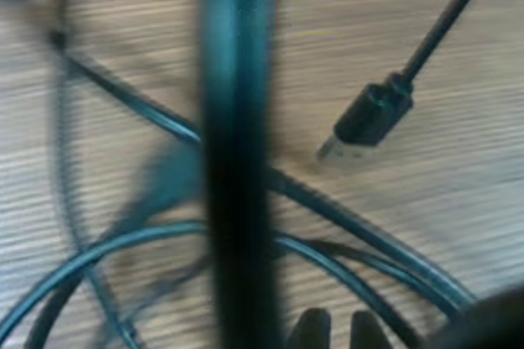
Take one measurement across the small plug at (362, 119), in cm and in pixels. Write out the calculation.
True size ≈ 1.4 cm
Edge pixels: (349, 107), (384, 139)
Size in pixels = √((384 − 349)² + (139 − 107)²) = 47 px
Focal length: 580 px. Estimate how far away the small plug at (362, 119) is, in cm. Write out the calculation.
Depth = focal length × true size ÷ size in pixels = 580 × 1.4 ÷ 47 = 17.3 cm
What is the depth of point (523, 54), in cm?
20.4
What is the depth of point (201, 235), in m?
0.162
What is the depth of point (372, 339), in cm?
8.0
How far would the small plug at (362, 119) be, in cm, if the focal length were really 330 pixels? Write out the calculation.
Depth = focal length × true size ÷ size in pixels = 330 × 1.4 ÷ 47 = 9.8 cm
